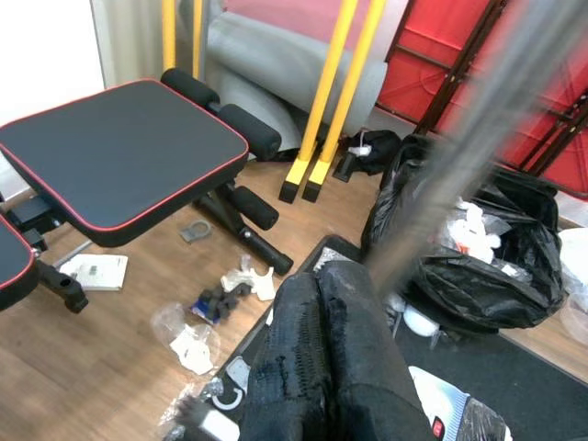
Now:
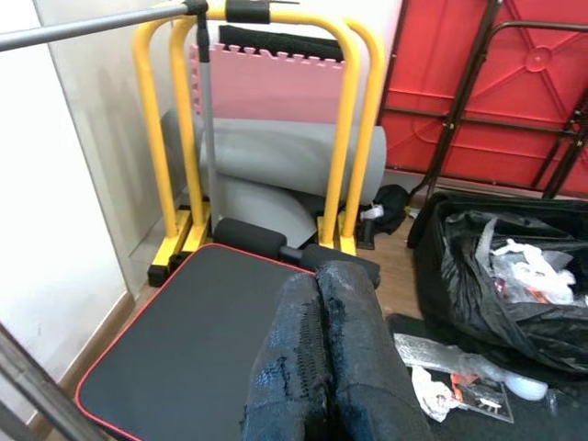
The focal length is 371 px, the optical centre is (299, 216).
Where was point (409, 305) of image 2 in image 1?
[354, 234]
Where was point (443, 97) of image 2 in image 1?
[454, 48]
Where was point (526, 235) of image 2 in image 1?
[481, 199]
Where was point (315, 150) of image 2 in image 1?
[311, 64]
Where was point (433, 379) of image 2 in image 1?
hidden
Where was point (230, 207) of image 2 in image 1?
[222, 97]
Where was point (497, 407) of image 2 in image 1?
hidden
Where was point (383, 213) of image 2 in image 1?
[369, 153]
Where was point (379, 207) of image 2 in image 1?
[369, 147]
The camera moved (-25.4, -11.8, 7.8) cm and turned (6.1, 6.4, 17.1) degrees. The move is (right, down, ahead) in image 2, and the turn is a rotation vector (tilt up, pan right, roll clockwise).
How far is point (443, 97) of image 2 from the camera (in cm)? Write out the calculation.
Same point in image 1: (454, 48)
Lens distortion: small
Corrected for the turn = (454, 48) rotated by (-6.1, -6.4, -17.1) degrees = (357, 69)
Disparity in x = 357 - 443 = -86 px
Pixels from centre = 357 - 299 = 58 px
Depth = (focal length * move right - pixels from centre * move ahead) / disparity = (371 * (-25.4) - 58 * 7.8) / (-86) = (-9423.4 - 452.4) / (-86) = -9875.8 / (-86) = 114.8 cm
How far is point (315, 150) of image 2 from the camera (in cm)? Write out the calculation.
Same point in image 1: (311, 64)
Lens distortion: small
Corrected for the turn = (311, 64) rotated by (-6.1, -6.4, -17.1) degrees = (232, 116)
Disparity in x = 232 - 315 = -83 px
Pixels from centre = 232 - 299 = -67 px
Depth = (focal length * move right - pixels from centre * move ahead) / disparity = (371 * (-25.4) - (-67) * 7.8) / (-83) = (-9423.4 - (-522.6)) / (-83) = -8900.8 / (-83) = 107.2 cm
